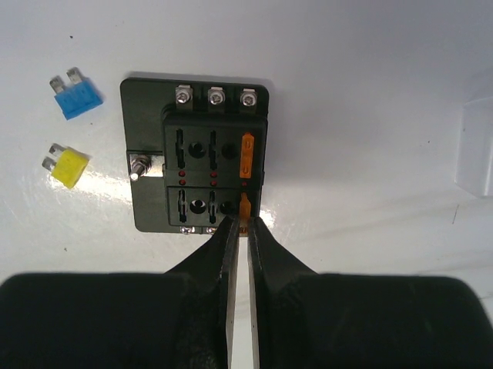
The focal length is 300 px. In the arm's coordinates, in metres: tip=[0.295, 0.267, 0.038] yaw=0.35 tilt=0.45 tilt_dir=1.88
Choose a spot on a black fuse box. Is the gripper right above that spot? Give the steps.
Black fuse box: pixel (196, 165)
Going straight down, the gripper lands at: (237, 214)
Error right in the picture ~ -0.019 m
Error up in the picture ~ 0.028 m
Picture right, in the arm's axes = (cos(yaw), sin(yaw)) = (cos(0.35), sin(0.35)) = (0.939, 0.343)
Picture up, in the arm's axes = (-sin(yaw), cos(yaw)) = (-0.343, 0.939)
Move = error right * picture right + error up * picture up = -0.019 * (0.939, 0.343) + 0.028 * (-0.343, 0.939) = (-0.027, 0.020) m
Goal = tip + move = (0.295, 0.267) + (-0.027, 0.020) = (0.268, 0.287) m
Distance to move = sqrt((-0.027)**2 + 0.020**2) = 0.034 m
Lined up (within 0.02 m)? 0.034 >= 0.02, so no
